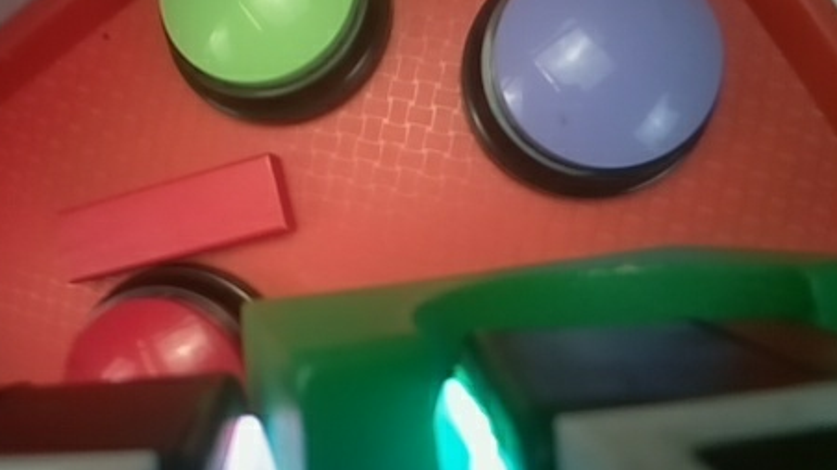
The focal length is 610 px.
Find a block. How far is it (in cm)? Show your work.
Pixel: (178, 219)
Edge pixels: (164, 183), (182, 257)
Span in pixels = sqrt((182 - 164)**2 + (257 - 183)**2) = 76 px
Physical span ~ 2.9 cm
Depth = focal length * physical span / span in pixels = 610 * 2.9 / 76 = 23.3 cm
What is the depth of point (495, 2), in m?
0.213
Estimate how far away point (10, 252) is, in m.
0.256
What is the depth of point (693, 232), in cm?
22.0
